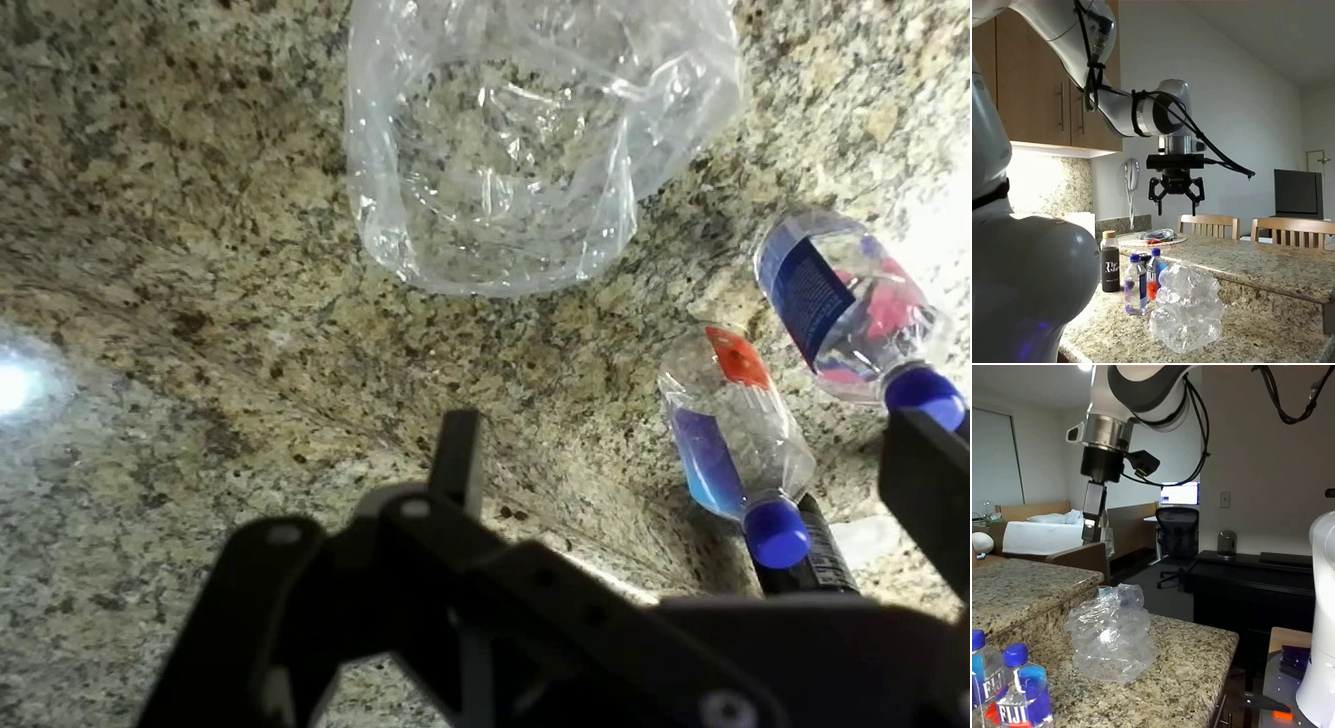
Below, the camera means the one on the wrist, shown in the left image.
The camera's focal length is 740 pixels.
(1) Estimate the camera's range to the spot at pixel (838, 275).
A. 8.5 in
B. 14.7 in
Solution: B. 14.7 in
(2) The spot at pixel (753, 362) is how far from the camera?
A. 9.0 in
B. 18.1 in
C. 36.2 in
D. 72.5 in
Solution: B. 18.1 in
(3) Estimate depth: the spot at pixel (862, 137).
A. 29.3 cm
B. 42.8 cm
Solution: B. 42.8 cm
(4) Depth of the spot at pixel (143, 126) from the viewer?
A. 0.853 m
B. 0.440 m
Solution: B. 0.440 m
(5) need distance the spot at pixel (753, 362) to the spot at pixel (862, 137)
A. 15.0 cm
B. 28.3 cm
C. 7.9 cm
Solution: A. 15.0 cm
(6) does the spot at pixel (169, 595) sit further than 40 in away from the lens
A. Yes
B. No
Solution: B. No
